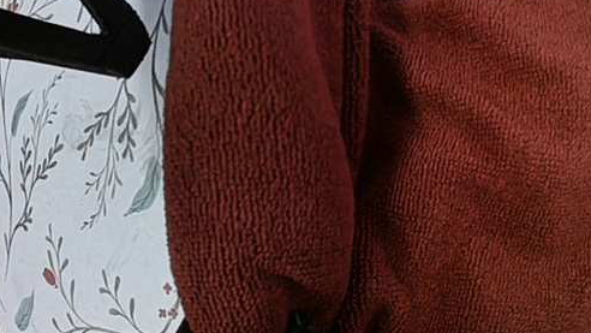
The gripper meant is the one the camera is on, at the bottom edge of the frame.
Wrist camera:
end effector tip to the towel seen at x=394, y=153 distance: 5.9 centimeters.
